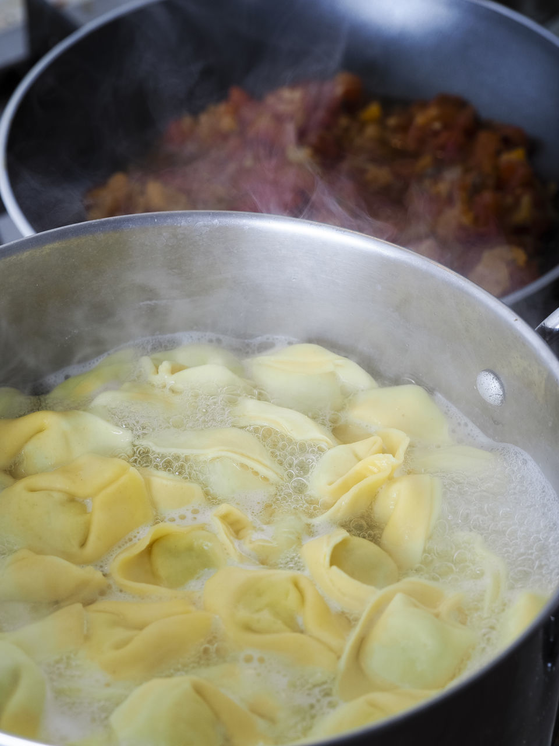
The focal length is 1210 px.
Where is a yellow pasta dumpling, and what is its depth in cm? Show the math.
Position in the image: (276, 615)
Endpoints: (207, 582), (342, 646)
Apparent size = √((342 − 207)² + (646 − 582)²) = 149 px
Actual size ≈ 4.3 cm
Depth = focal length × actual size ÷ apparent size = 1210 × 4.3 ÷ 149 = 34.9 cm
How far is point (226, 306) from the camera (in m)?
0.438
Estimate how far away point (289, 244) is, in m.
0.408
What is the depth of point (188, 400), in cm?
42.1
